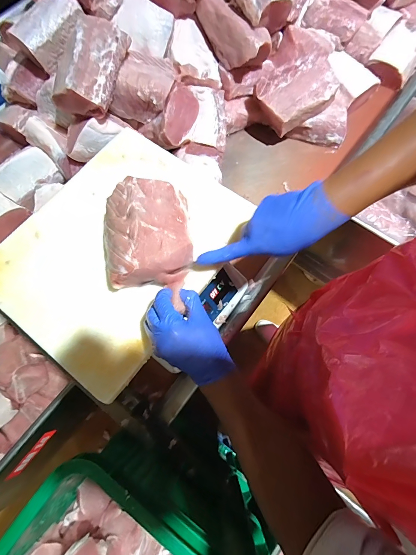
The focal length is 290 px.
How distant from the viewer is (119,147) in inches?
20.25

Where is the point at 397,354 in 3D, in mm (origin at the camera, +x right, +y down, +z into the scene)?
(119, 49, 181)

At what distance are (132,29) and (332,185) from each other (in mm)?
602

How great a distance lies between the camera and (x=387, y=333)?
0.200 meters

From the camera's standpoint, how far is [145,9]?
62.0 centimetres

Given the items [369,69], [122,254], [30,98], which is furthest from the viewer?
[369,69]

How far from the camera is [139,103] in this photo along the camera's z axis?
0.631 metres

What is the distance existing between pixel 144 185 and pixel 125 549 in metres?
0.538

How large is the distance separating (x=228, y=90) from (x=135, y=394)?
2.313 ft

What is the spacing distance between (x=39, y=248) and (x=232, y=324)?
1.193 feet

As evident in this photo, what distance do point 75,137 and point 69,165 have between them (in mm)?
64

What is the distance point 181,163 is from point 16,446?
72.3 centimetres

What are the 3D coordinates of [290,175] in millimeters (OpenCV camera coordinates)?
(210, -257, 737)

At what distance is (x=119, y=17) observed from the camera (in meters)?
0.614

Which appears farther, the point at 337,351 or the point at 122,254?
the point at 122,254

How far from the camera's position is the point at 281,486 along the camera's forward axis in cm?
32.1

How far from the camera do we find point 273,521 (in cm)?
31.0

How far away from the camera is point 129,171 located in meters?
0.510

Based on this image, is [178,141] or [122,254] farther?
[178,141]

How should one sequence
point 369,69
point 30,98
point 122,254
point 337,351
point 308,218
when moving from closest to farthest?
1. point 337,351
2. point 308,218
3. point 122,254
4. point 30,98
5. point 369,69

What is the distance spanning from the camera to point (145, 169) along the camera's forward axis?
0.515 metres

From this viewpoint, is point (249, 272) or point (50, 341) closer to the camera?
point (50, 341)

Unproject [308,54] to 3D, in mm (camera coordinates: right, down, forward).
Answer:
(225, -500, 656)
